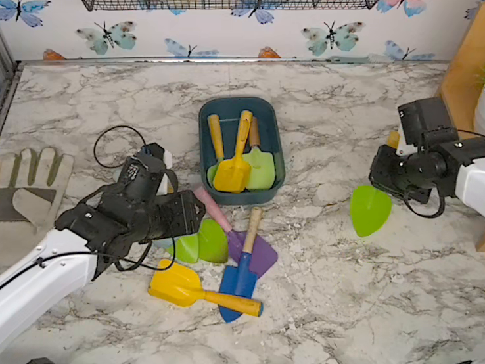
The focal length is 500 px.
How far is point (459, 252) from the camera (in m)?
0.929
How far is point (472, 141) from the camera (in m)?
0.645
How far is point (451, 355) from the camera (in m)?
0.815
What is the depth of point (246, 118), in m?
1.076
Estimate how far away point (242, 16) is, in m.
1.175
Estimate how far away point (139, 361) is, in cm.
81.1
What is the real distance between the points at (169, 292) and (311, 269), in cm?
25.9
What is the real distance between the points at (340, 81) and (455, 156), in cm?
59.4
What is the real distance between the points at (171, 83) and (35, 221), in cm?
44.3
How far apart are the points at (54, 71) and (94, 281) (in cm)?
76.4
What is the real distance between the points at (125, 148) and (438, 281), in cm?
66.4
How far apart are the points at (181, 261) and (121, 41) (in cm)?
58.4
